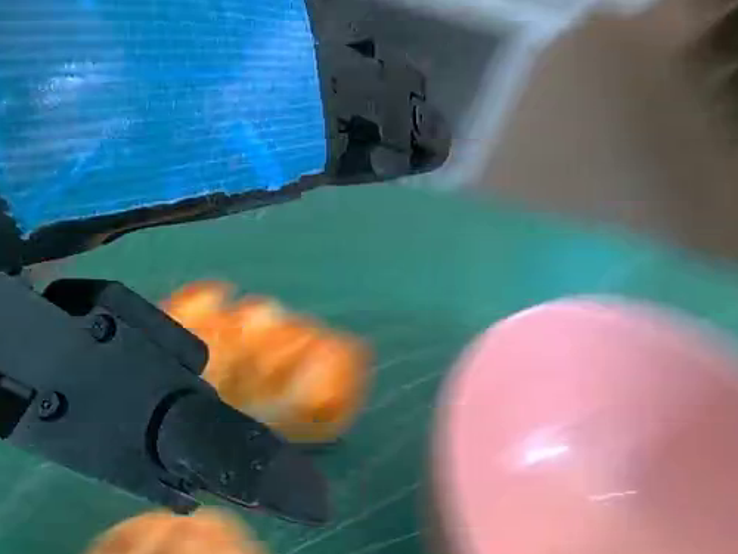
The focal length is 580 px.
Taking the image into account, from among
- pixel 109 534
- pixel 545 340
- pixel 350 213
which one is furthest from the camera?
pixel 350 213

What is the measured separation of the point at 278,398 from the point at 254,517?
0.194 feet

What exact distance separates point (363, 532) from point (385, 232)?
222 millimetres

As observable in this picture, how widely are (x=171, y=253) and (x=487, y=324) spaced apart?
8.40 inches

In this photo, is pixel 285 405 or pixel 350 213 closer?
pixel 285 405

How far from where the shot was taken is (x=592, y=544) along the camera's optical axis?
28.7 centimetres

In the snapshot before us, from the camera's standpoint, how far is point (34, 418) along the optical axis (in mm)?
71

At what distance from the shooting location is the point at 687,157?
82.76 inches

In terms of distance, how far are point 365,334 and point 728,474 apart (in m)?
0.201

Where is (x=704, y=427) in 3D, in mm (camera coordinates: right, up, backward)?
(168, -76, -298)

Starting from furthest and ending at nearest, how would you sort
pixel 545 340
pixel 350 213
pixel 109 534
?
pixel 350 213 → pixel 545 340 → pixel 109 534

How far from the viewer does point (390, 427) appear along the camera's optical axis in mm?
321

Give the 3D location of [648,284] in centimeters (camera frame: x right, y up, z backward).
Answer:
(22.4, -0.6, -47.6)

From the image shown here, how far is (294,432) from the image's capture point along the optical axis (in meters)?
0.275

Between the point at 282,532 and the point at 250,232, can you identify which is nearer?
the point at 282,532

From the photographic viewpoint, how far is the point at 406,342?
367 mm

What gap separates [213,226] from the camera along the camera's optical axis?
38.7 cm

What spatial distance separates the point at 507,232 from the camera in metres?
0.473

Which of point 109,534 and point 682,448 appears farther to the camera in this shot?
point 682,448

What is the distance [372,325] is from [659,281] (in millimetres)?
260

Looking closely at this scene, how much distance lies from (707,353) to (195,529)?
0.253 meters

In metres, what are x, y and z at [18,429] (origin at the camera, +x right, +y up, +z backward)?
(-0.044, -0.019, -0.069)

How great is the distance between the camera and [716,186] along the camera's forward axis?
2012mm
